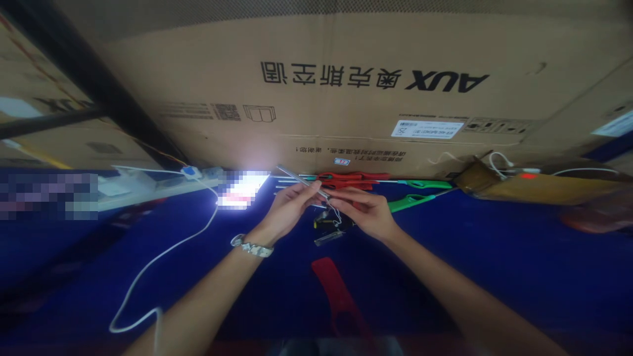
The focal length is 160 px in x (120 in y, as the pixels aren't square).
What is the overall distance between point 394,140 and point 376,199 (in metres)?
0.23

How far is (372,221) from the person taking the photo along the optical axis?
229mm

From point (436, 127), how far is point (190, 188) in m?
0.59

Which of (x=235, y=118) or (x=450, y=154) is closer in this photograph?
(x=235, y=118)

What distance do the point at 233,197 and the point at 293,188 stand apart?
219 millimetres

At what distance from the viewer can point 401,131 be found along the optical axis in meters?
0.36

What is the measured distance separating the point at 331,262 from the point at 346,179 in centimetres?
25.9

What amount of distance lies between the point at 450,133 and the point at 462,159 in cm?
13.5

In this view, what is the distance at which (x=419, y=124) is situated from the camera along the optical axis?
34.5 centimetres

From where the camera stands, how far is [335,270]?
26.4 centimetres

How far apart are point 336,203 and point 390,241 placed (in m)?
0.11

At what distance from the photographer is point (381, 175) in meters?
0.48

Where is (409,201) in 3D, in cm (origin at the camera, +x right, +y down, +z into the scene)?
(22.5, 8.0, 40.7)

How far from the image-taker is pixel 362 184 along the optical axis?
16.92 inches

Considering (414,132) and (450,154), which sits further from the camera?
(450,154)

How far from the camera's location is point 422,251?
0.759ft

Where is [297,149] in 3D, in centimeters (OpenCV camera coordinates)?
(-6.2, -9.6, 40.5)

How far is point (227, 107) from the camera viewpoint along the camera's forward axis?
315 millimetres

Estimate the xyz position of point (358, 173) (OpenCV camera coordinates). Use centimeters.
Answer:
(11.0, -1.9, 47.3)

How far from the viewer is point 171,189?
14.75 inches
